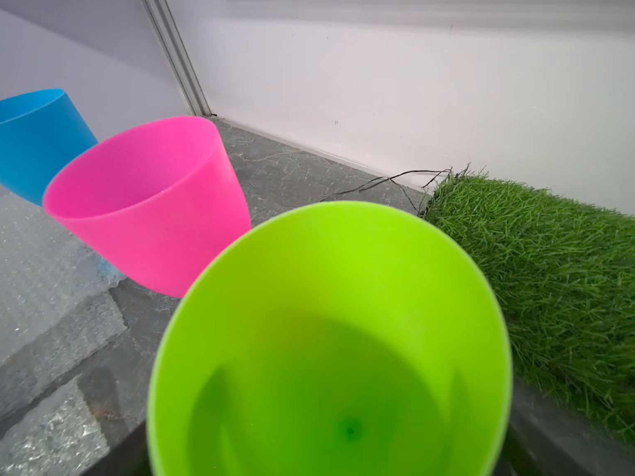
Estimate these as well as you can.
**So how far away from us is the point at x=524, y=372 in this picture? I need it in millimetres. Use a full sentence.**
In this image, the depth of the point at x=524, y=372 is roughly 179 millimetres.

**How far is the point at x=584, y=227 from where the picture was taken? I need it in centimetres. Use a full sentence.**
From the viewpoint of this photo, the point at x=584, y=227 is 20.9 centimetres away.

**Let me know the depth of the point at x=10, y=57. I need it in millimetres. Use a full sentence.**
Measured from the camera, the point at x=10, y=57 is 434 millimetres away.

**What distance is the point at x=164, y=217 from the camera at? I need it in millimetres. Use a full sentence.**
Along the camera's viewing axis, the point at x=164, y=217 is 129 millimetres out.

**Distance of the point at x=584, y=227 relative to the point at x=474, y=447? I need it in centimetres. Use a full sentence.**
The distance of the point at x=474, y=447 from the point at x=584, y=227 is about 23.7 centimetres.

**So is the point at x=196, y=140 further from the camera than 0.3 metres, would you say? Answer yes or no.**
no

